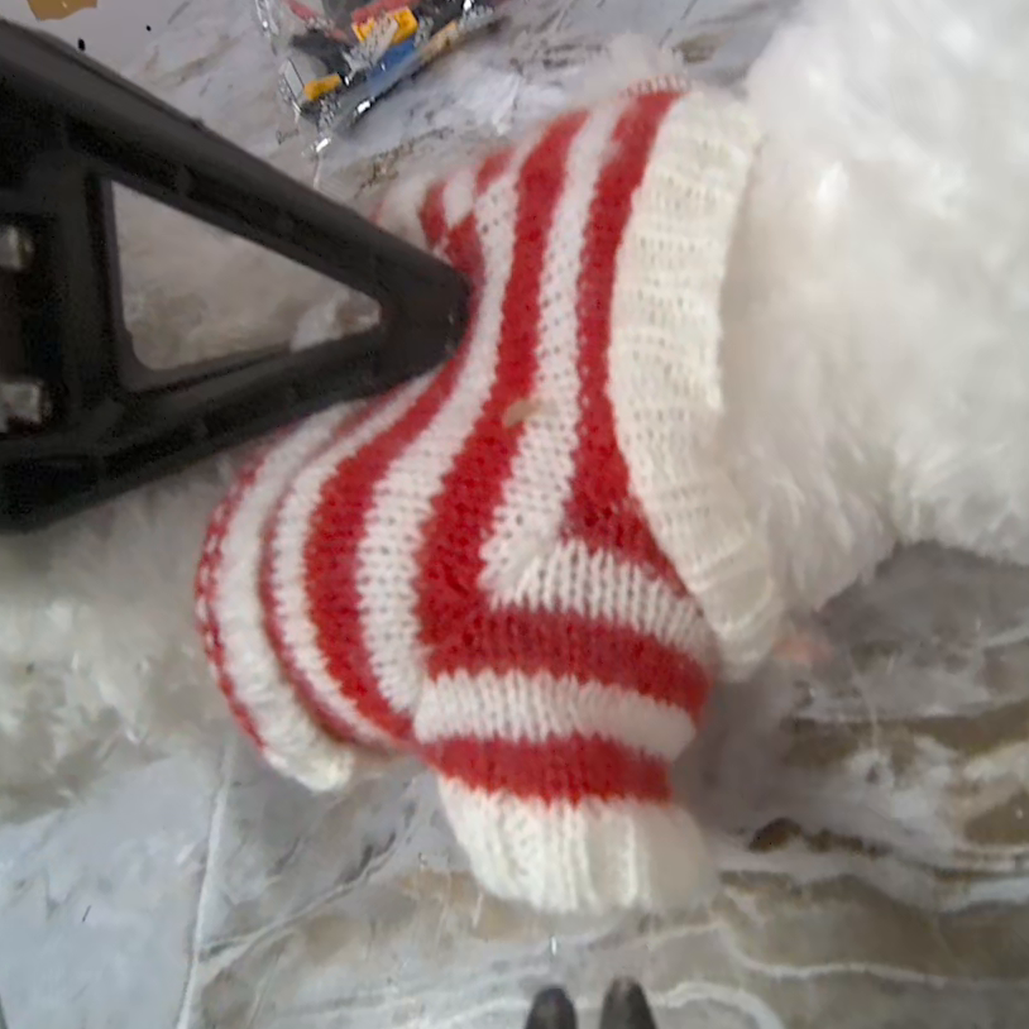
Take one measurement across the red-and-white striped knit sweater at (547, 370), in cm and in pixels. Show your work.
Real size ≈ 10.6 cm
Edge pixels: (438, 785), (620, 98)
Size in the image = √((620 - 438)² + (785 - 98)²) = 711 px
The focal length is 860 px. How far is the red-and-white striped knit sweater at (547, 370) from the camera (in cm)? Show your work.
Distance from the camera = focal length × real size / size in the image = 860 × 10.6 / 711 = 12.8 cm
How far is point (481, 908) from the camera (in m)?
0.176
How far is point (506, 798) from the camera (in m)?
0.117
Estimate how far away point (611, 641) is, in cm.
11.9
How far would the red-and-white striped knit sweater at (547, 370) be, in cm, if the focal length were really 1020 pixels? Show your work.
Distance from the camera = focal length × real size / size in the image = 1020 × 10.6 / 711 = 15.2 cm
